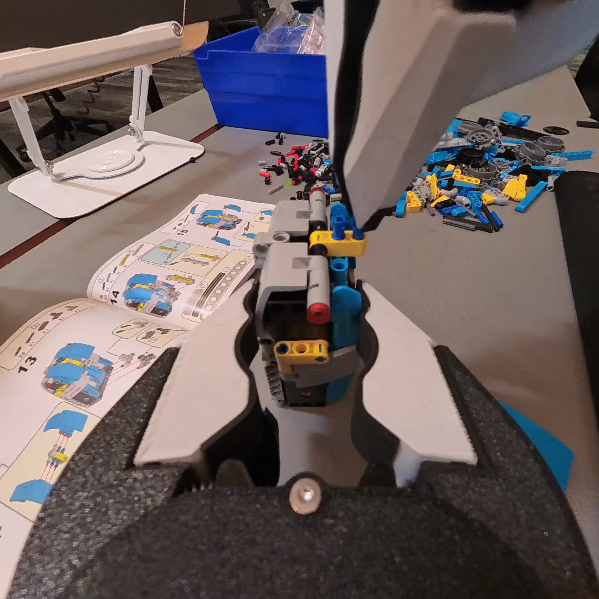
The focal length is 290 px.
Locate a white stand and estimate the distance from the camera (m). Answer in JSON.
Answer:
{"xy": [97, 168], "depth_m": 0.413}

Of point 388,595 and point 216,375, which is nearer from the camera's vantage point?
point 388,595

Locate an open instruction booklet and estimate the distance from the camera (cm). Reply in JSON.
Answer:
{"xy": [78, 338], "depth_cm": 20.7}

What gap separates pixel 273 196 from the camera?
0.36 m

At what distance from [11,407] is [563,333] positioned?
1.244 feet

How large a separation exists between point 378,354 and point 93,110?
3.52 metres

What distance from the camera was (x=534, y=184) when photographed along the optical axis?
339 millimetres

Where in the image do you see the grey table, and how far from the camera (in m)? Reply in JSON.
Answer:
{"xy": [449, 301], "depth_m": 0.233}

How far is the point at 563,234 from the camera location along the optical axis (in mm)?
274

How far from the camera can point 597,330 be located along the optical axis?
19.4 centimetres

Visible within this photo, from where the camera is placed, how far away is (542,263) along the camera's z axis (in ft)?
0.84

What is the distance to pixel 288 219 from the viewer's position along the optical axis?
128 mm

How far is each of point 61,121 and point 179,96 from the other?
1.16 meters

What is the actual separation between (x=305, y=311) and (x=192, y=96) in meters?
0.73

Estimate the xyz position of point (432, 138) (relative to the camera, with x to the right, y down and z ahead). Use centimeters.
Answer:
(3.1, -3.7, 6.7)

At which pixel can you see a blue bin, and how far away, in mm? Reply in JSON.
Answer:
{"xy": [263, 86], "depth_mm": 441}

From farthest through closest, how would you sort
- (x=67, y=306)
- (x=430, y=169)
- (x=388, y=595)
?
(x=430, y=169) → (x=67, y=306) → (x=388, y=595)

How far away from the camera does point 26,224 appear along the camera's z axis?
1.139 ft

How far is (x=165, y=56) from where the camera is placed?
0.35 m

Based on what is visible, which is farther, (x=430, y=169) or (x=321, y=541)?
(x=430, y=169)

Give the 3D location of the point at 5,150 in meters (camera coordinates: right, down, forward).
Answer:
(-1.414, -0.715, 1.478)
